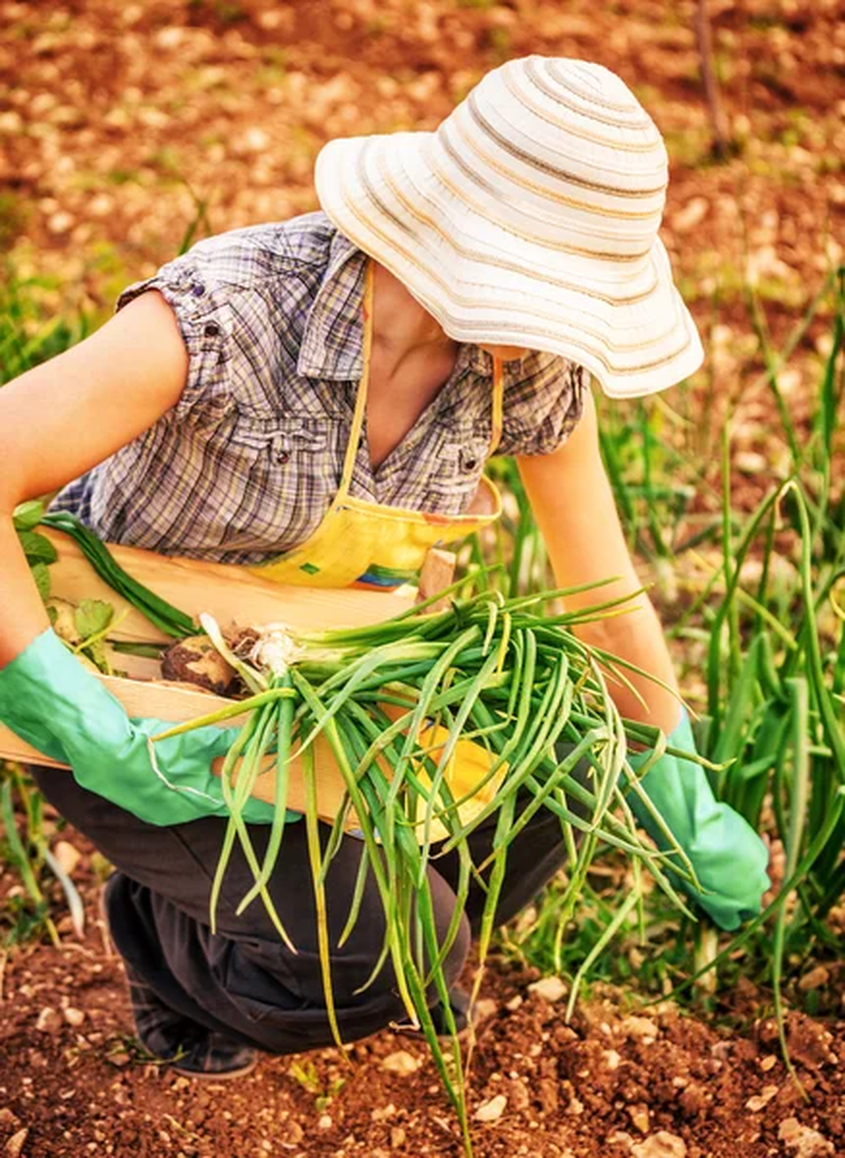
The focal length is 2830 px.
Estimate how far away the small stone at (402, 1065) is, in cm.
264.5
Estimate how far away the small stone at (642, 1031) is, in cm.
267.4
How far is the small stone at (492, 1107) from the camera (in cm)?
258.4
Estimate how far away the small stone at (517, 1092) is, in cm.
260.4
